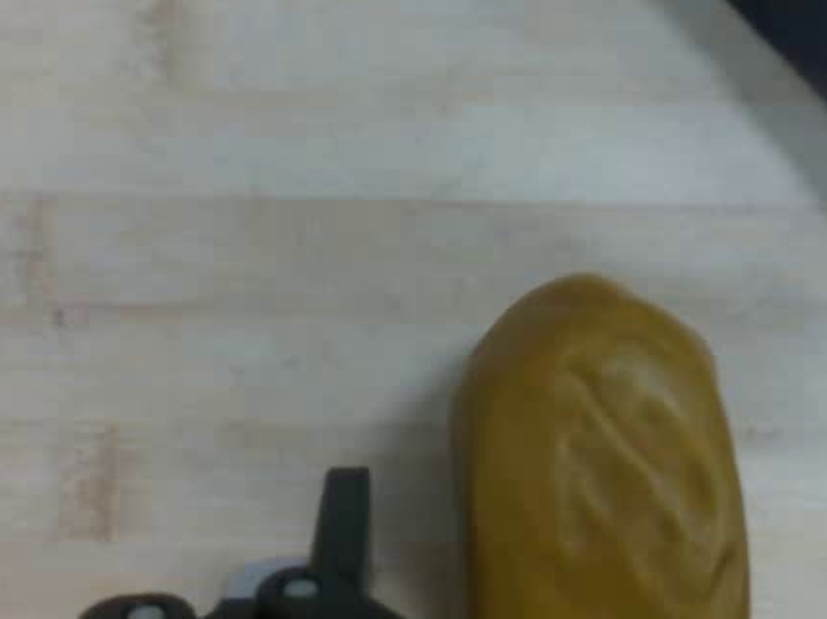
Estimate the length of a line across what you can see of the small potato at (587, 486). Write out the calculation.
Physical span ≈ 4.5 cm
Edge pixels: (462, 497), (736, 473)
Apparent span = √((736 - 462)² + (497 - 473)²) = 275 px
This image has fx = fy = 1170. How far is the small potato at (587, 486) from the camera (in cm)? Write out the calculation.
Distance = focal length × physical span / apparent span = 1170 × 4.5 / 275 = 19.1 cm
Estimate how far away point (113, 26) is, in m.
0.253
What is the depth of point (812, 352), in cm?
24.7
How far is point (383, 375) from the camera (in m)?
0.241
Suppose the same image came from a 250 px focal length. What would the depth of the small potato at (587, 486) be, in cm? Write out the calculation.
Distance = focal length × physical span / apparent span = 250 × 4.5 / 275 = 4.1 cm
